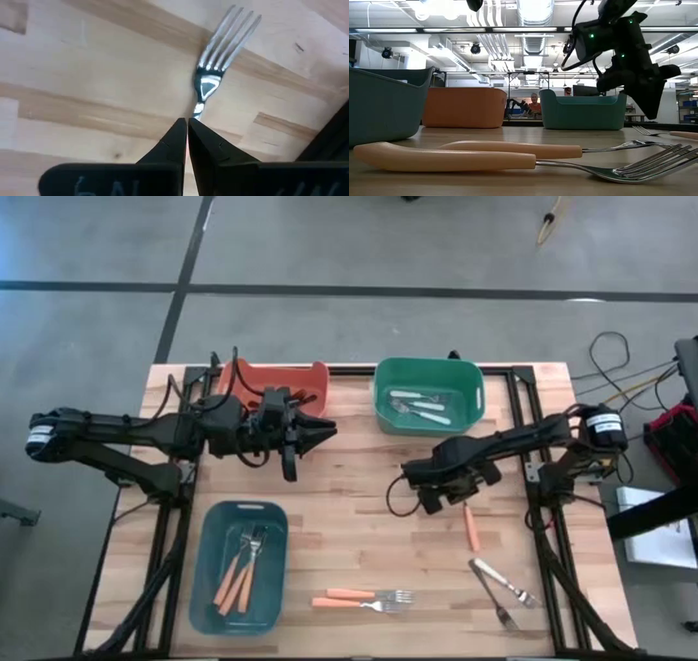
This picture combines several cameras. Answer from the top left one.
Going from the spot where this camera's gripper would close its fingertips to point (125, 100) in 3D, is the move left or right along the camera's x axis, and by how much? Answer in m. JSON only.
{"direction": "left", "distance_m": 0.046}

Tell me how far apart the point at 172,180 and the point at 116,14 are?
10.4 centimetres

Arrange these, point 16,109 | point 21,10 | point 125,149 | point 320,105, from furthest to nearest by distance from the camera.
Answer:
point 320,105 → point 125,149 → point 16,109 → point 21,10

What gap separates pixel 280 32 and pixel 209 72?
62mm

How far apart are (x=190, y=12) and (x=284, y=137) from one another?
0.541 feet

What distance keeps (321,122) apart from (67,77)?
24.4 centimetres

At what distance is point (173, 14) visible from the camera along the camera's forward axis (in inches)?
4.46

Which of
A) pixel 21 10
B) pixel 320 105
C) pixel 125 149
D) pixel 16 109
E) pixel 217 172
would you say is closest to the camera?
pixel 217 172

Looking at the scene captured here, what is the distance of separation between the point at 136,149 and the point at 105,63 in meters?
0.079

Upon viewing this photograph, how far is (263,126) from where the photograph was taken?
175 mm

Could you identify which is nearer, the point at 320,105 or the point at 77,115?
the point at 77,115

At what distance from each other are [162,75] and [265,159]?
0.515 feet

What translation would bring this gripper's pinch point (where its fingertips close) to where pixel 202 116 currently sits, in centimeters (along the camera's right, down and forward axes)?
(1.5, -0.1, 4.5)

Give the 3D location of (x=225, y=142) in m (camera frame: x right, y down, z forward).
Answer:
(0.021, 0.019, 0.073)

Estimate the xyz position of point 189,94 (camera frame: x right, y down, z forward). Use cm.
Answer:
(1.3, -0.2, 14.2)

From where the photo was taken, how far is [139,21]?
0.111m

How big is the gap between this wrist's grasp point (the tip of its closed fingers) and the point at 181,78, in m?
0.041

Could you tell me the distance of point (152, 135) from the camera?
153mm

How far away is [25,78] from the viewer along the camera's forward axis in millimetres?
113

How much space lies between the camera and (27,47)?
105 millimetres

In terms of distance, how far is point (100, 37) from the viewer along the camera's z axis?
111 mm

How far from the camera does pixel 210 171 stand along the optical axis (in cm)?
6.7

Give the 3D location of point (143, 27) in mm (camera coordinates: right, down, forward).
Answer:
(-19, -44, 113)

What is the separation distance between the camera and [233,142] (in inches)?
6.95

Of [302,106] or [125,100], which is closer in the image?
[125,100]

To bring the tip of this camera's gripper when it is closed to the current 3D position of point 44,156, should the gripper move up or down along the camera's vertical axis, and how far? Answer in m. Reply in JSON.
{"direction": "down", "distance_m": 0.030}
